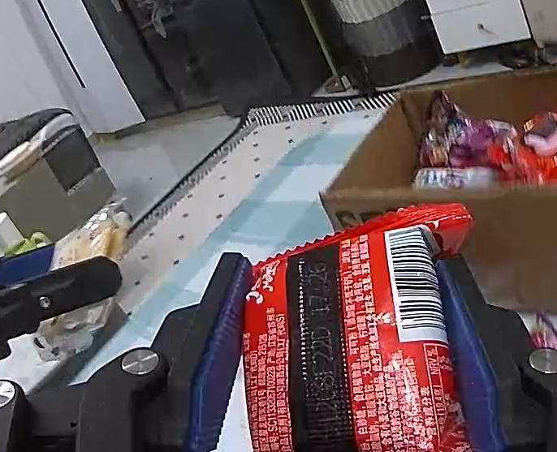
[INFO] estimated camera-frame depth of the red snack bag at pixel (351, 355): 0.1 metres
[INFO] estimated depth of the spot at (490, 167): 0.3 metres
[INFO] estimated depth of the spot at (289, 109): 2.2 metres
